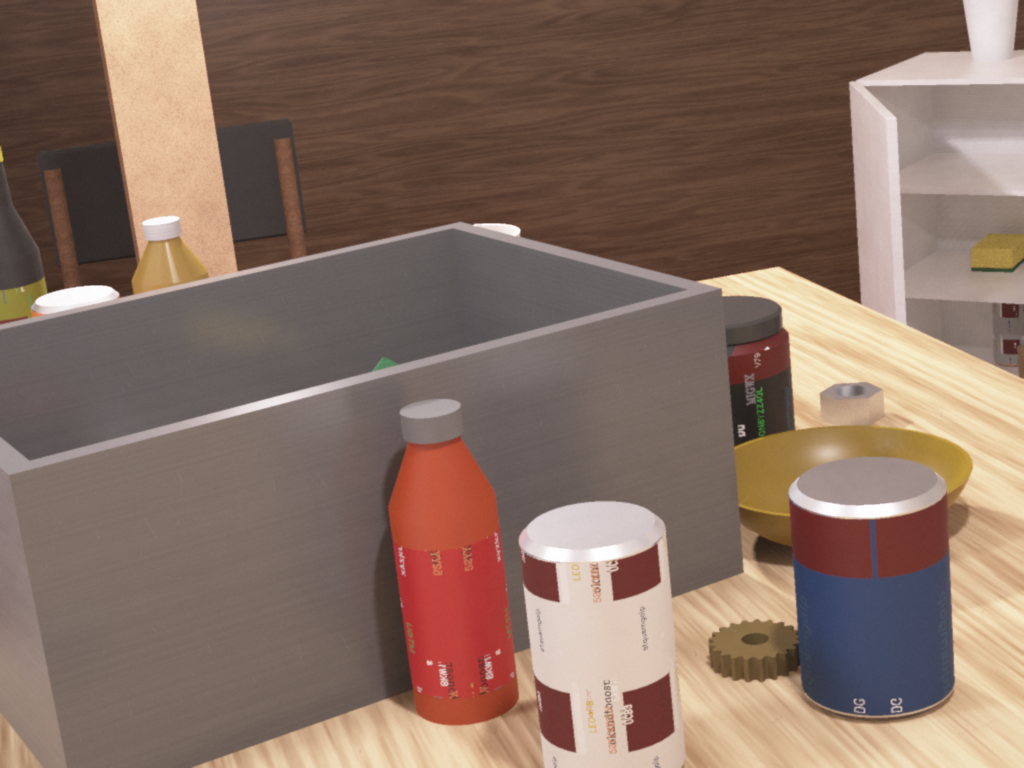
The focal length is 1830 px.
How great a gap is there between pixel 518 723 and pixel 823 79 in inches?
142.77

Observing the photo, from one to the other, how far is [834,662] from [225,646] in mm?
295

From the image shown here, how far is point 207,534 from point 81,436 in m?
0.289

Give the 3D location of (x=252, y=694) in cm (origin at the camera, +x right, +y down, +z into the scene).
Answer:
(-12.9, 15.4, 91.1)

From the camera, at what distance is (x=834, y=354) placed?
1.453 metres

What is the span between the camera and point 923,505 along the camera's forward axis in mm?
843

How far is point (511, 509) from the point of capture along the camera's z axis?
968mm

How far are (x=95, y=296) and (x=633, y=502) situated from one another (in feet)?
1.805

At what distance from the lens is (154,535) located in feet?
2.847

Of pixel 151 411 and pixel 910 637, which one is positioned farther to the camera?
pixel 151 411

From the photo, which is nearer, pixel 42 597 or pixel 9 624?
pixel 42 597

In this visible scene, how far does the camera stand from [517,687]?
93.4cm

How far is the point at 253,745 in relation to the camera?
917mm

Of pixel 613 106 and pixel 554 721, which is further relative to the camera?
pixel 613 106

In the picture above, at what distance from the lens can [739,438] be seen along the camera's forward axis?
3.982 feet

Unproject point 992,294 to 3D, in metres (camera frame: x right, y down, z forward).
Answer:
(0.740, -0.138, 2.819)

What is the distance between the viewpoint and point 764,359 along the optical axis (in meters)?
1.204

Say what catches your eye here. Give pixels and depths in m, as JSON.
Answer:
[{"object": "bottle", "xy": [451, 573], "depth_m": 0.890}, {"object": "can", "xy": [873, 587], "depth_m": 0.848}]
